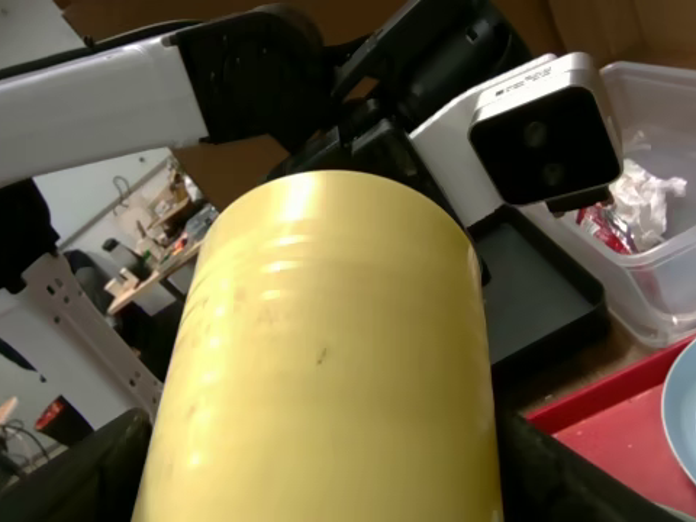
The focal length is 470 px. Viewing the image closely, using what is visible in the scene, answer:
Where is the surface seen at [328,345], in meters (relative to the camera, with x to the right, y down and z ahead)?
(-0.003, 0.013, 0.072)

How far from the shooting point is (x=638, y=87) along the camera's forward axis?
1.772ft

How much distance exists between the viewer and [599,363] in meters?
0.411

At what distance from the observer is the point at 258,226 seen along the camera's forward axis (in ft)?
0.289

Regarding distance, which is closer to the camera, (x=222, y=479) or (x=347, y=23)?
(x=222, y=479)

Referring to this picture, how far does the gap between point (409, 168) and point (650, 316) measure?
314 mm

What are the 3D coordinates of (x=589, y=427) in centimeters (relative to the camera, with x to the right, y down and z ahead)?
(18.6, 12.8, 37.2)

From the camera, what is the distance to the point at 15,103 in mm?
236

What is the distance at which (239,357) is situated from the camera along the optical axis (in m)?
0.073

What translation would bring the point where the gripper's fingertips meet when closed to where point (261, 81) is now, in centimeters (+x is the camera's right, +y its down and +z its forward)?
(-3.6, -12.1, 13.0)

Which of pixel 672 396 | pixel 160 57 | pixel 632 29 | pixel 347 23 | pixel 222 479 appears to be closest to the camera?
pixel 222 479

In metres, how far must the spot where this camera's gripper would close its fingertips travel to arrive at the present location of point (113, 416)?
0.338

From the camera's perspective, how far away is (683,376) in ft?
1.142

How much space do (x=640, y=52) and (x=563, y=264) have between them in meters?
0.487

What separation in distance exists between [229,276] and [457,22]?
198 millimetres

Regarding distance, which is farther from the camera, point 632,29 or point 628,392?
point 632,29

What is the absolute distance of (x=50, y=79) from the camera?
22.9 cm

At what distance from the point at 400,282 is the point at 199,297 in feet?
0.126

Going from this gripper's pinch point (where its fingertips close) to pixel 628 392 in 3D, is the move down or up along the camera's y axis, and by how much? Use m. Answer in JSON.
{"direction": "down", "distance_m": 0.066}

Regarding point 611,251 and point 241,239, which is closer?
point 241,239

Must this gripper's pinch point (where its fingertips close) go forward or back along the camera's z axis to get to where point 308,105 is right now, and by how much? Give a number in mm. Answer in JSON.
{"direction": "forward", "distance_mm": 134}

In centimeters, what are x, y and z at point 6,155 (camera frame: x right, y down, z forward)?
(-19.3, -5.9, 25.2)

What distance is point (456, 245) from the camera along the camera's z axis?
9.6 cm

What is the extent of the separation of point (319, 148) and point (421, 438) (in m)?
0.135

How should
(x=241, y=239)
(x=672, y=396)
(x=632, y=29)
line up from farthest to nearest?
(x=632, y=29), (x=672, y=396), (x=241, y=239)

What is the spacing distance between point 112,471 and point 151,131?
20.7cm

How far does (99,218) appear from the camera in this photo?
2.320 metres
